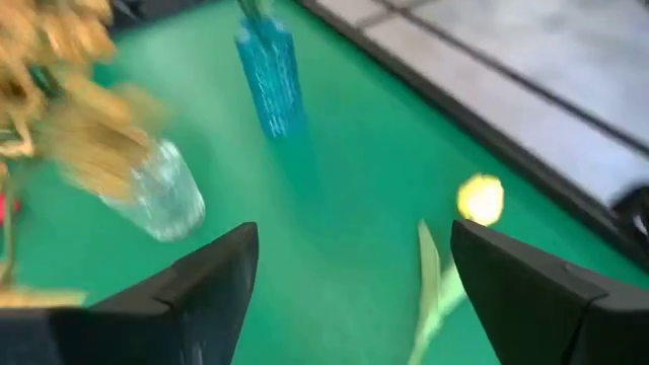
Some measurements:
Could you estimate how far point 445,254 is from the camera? Approximately 29.5 cm.
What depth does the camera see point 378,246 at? The camera is 30.5 cm from point 378,246.
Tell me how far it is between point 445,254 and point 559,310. My estimate is 24.5 cm.
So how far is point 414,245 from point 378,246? Close to 3.3 cm.
